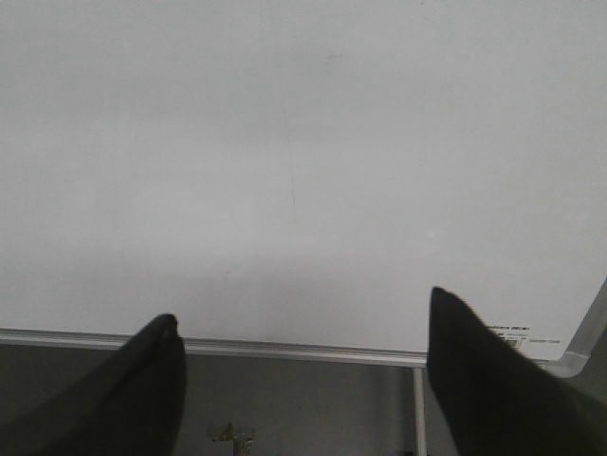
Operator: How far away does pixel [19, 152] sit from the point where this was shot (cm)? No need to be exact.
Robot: 30 centimeters from the camera.
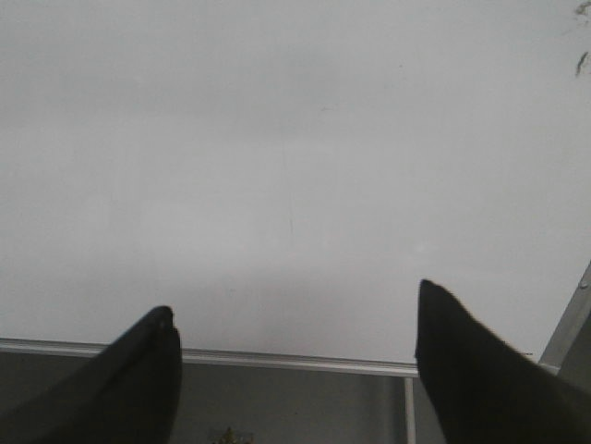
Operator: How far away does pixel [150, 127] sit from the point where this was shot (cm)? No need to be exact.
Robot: 30 centimeters from the camera.
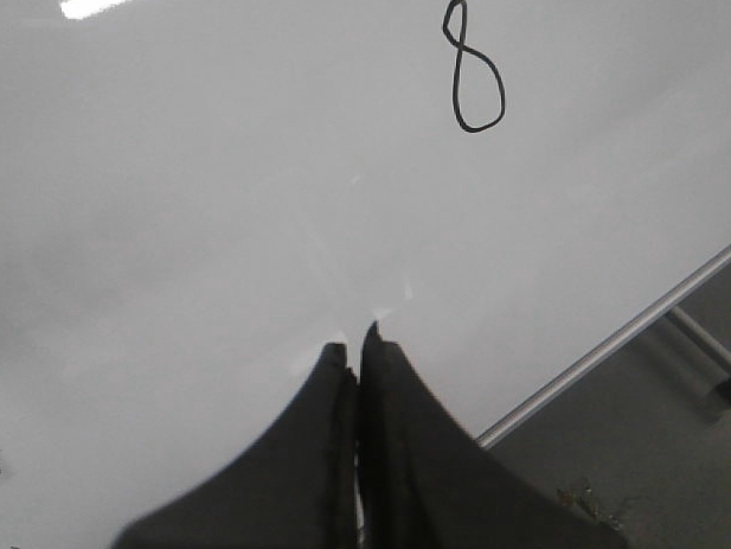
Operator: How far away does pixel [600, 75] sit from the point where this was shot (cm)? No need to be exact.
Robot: 38 centimeters from the camera.
